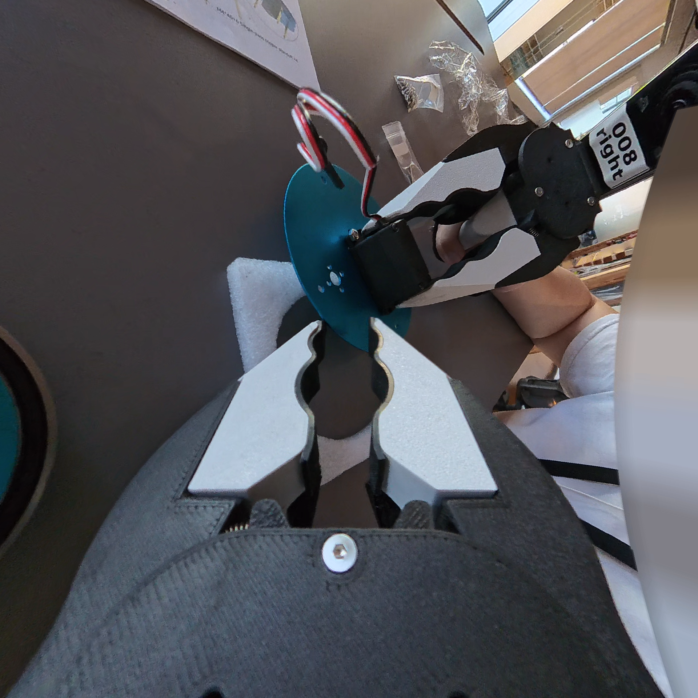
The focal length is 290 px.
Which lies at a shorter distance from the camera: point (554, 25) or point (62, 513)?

point (62, 513)

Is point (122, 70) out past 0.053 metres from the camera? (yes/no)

yes

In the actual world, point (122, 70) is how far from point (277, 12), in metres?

0.148

